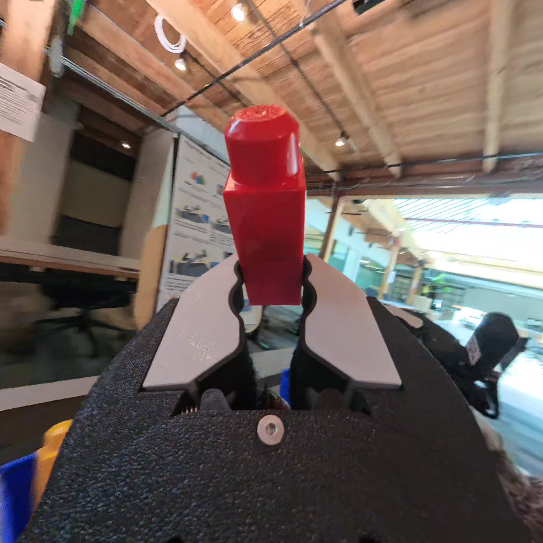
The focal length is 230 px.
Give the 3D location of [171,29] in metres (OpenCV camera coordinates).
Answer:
(-1.162, -2.813, 2.649)

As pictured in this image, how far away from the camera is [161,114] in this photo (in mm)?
4140

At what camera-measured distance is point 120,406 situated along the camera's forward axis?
5.8 cm

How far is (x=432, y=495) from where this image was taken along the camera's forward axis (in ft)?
0.133

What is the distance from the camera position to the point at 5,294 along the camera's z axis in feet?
7.909

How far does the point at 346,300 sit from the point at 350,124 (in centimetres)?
434.6

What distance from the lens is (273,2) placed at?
218.1 cm

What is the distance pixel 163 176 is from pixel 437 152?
4.734m

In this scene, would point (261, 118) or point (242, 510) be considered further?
point (261, 118)

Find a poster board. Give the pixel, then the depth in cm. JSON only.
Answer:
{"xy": [197, 223], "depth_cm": 53.5}

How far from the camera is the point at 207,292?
96mm

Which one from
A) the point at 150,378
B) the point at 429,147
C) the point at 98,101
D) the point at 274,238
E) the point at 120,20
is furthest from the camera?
the point at 98,101

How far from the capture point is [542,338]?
432.7 cm

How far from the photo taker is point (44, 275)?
4.212ft

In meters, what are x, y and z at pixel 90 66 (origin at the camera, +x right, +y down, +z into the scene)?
(-2.926, -3.321, 3.692)

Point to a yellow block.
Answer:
(51, 449)

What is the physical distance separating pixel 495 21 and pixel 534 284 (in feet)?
16.798

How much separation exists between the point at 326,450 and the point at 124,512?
3.8 centimetres

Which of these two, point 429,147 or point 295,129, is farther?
point 429,147
